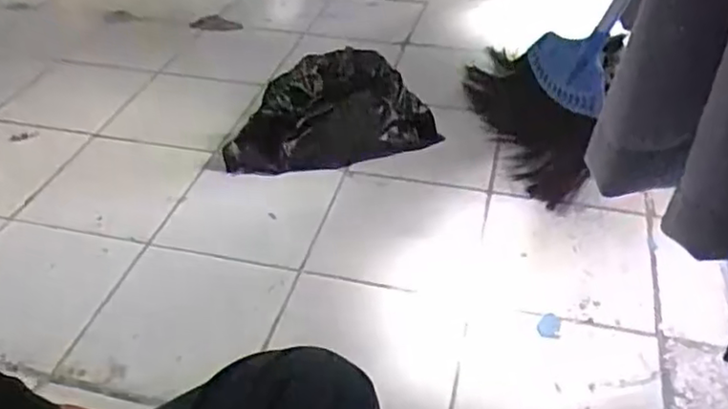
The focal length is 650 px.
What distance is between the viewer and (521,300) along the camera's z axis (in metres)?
0.73

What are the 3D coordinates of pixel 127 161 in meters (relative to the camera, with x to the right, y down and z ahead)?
(-0.334, -0.060, 0.918)

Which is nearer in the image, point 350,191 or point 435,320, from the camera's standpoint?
point 435,320

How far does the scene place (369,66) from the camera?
1.01m

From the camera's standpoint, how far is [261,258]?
2.583 ft

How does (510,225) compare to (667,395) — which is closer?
(667,395)

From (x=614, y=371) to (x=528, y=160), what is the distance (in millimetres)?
355

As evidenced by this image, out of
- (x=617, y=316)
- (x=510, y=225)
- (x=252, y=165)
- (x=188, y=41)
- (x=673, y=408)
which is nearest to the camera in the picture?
(x=673, y=408)

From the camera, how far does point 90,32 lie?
1.24 meters

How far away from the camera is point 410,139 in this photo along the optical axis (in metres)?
0.97

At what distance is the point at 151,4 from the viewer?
48.78 inches

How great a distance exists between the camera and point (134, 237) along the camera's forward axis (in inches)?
31.95

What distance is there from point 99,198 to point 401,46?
0.60 meters

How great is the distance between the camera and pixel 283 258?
77.9 centimetres

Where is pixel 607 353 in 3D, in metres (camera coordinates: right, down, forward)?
(0.255, 0.156, 0.681)

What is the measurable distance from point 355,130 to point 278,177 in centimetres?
14.9

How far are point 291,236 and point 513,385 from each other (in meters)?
0.32

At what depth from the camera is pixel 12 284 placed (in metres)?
0.87

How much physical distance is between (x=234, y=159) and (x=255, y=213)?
0.458 feet

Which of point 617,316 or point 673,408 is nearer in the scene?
point 673,408

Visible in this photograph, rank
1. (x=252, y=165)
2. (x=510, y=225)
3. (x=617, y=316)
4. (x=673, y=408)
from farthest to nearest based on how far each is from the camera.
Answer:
(x=252, y=165) → (x=510, y=225) → (x=617, y=316) → (x=673, y=408)

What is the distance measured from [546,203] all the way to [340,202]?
0.27 meters

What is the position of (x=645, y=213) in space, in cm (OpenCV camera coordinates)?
(35.8, 1.2, 82.8)
